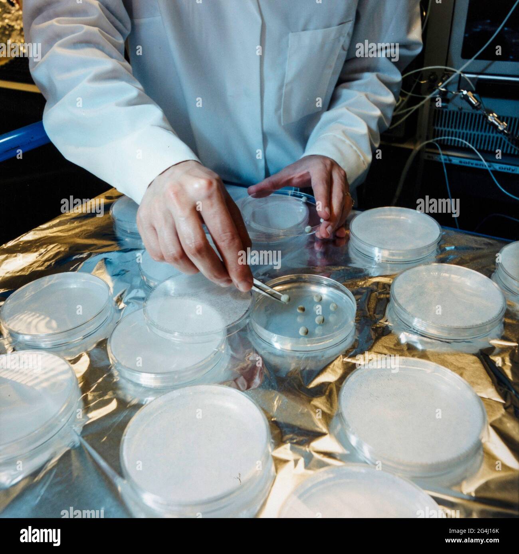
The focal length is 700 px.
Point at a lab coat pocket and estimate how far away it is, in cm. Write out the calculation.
Pixel: (312, 70)
Edges: (286, 124), (347, 21)
Apparent span = sqrt((347 - 286)^2 + (124 - 21)^2) = 120 px
Real span ≈ 13.2 cm
Distance = focal length * real span / apparent span = 700 * 13.2 / 120 = 77.0 cm
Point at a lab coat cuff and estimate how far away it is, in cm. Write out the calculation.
Pixel: (148, 160)
Edges: (116, 188), (177, 137)
Apparent span = sqrt((177 - 116)^2 + (188 - 137)^2) = 80 px
Real span ≈ 7.1 cm
Distance = focal length * real span / apparent span = 700 * 7.1 / 80 = 62.1 cm
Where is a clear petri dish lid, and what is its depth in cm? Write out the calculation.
Pixel: (357, 495)
Edges: (290, 495), (435, 502)
Apparent span = sqrt((435 - 290)^2 + (502 - 495)^2) = 145 px
Real span ≈ 9.4 cm
Distance = focal length * real span / apparent span = 700 * 9.4 / 145 = 45.4 cm
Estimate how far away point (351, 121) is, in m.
0.778
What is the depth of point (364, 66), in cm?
83.0
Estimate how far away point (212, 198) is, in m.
0.566
